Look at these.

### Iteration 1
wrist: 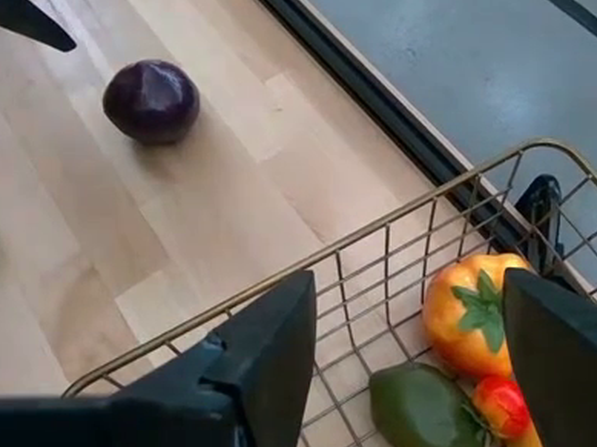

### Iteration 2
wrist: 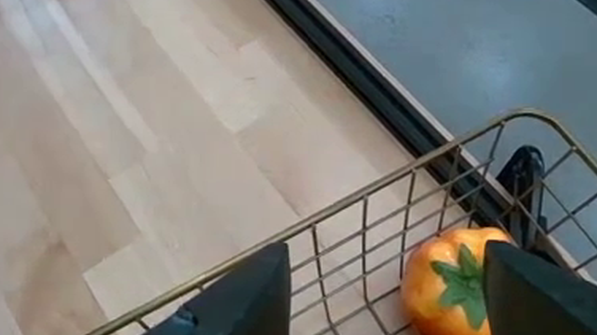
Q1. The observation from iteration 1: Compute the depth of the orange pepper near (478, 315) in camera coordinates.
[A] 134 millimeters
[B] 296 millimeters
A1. B

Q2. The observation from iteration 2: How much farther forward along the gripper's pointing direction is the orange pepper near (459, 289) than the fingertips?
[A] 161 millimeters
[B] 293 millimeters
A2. A

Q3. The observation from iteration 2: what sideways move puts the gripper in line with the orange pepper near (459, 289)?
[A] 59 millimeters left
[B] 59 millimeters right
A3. B

